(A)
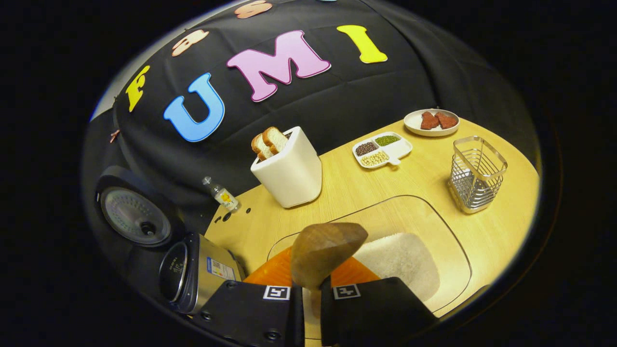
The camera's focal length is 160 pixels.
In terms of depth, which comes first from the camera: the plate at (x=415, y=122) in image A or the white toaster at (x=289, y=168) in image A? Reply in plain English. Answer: The nearer to the camera, of the plate at (x=415, y=122) in image A and the white toaster at (x=289, y=168) in image A, is the white toaster.
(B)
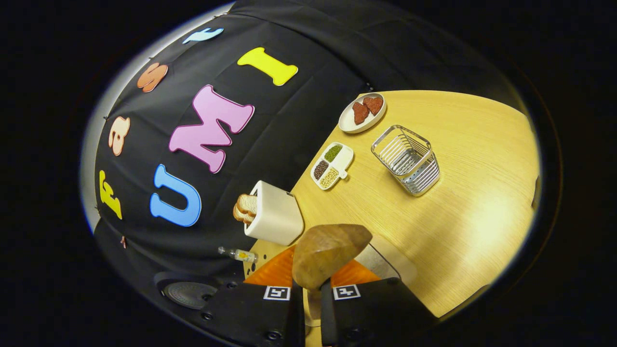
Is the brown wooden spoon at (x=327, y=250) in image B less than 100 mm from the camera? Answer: yes
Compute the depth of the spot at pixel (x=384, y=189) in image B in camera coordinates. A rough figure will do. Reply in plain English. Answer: The spot at pixel (x=384, y=189) in image B sits 306 mm from the camera.
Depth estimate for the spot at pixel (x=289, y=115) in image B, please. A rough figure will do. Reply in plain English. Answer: The spot at pixel (x=289, y=115) in image B lies at roughly 655 mm from the camera.
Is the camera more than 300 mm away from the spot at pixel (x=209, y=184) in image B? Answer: yes
